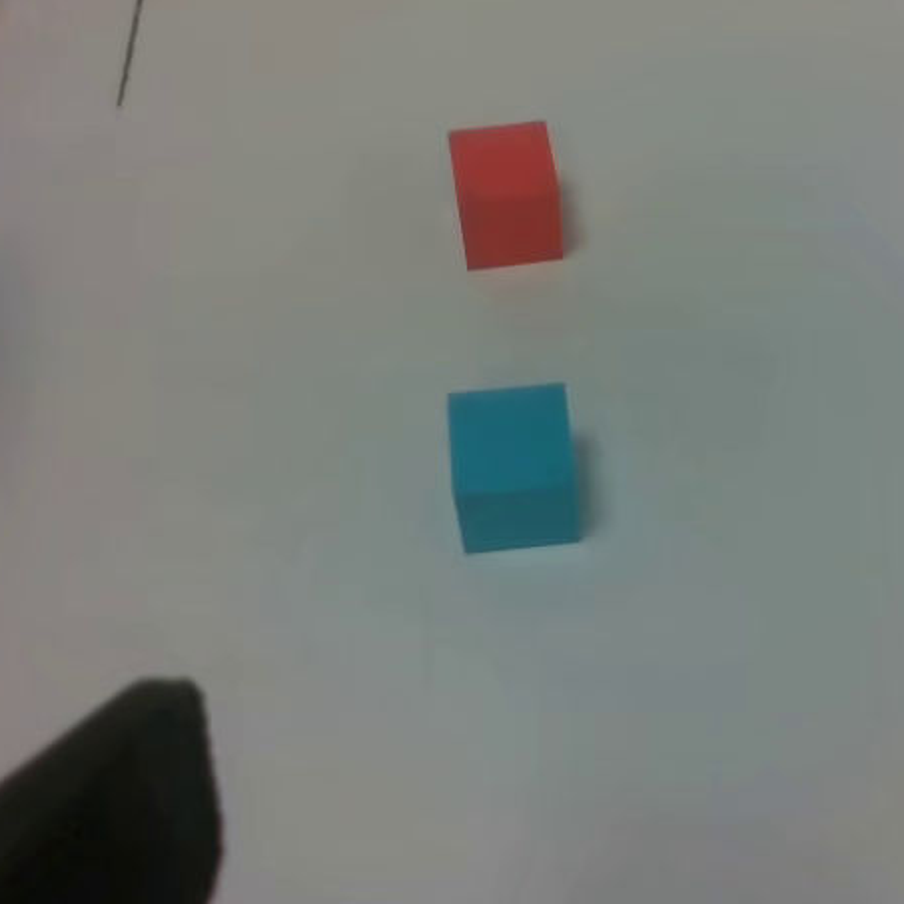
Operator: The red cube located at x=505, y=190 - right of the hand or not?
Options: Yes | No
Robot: No
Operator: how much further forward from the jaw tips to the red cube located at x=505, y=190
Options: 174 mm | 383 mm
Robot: 383 mm
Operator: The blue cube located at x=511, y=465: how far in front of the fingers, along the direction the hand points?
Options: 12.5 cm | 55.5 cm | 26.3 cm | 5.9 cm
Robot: 26.3 cm
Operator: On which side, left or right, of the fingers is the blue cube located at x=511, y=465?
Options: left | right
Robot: left
